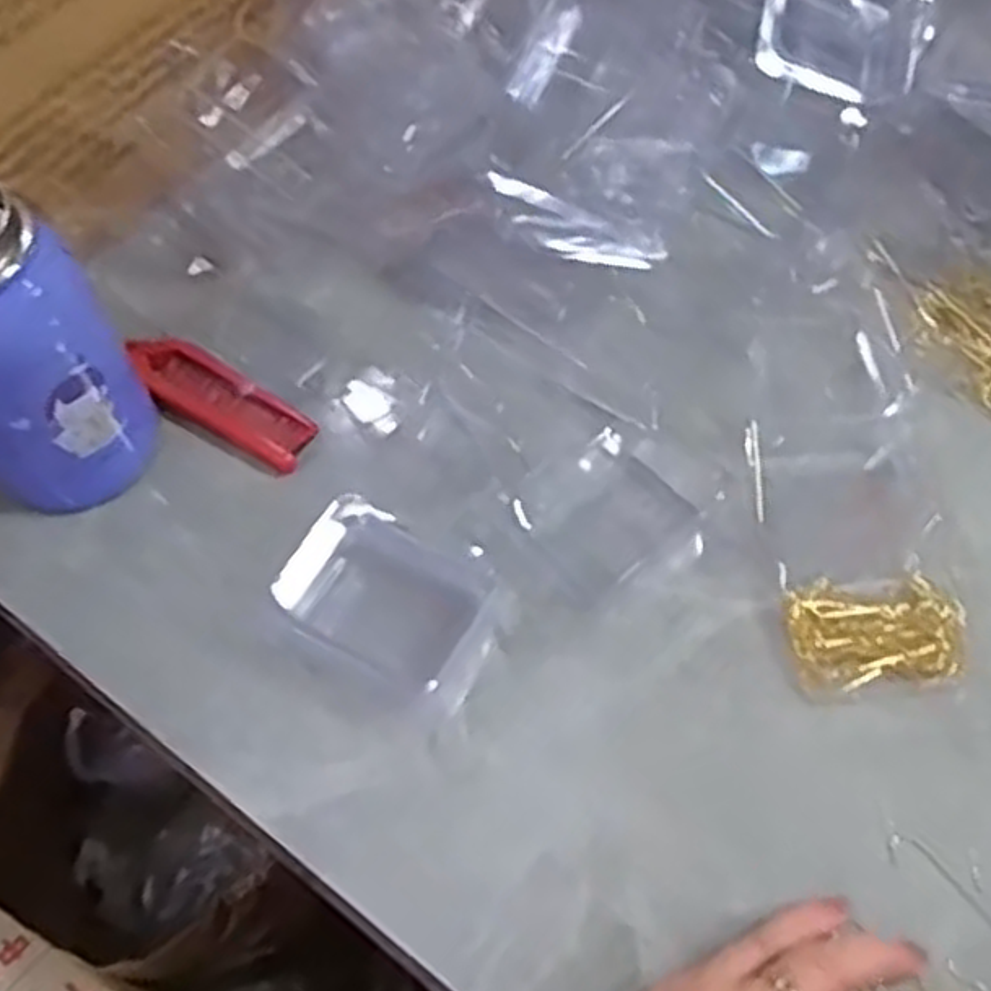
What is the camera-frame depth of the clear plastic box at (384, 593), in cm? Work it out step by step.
Edges: (292, 552), (486, 659)
Actual size parallel to the image plane ~ 9.1 cm
Size in the image = sqrt((486 - 292)**2 + (659 - 552)**2) = 222 px
Focal length ~ 1090 px
Depth = focal length * actual size / size in the image = 1090 * 9.1 / 222 = 44.7 cm
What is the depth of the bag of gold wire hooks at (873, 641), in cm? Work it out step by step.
Edges: (786, 641), (965, 623)
Actual size parallel to the image plane ~ 7.3 cm
Size in the image = sqrt((965 - 786)**2 + (641 - 623)**2) = 180 px
Depth = focal length * actual size / size in the image = 1090 * 7.3 / 180 = 44.2 cm
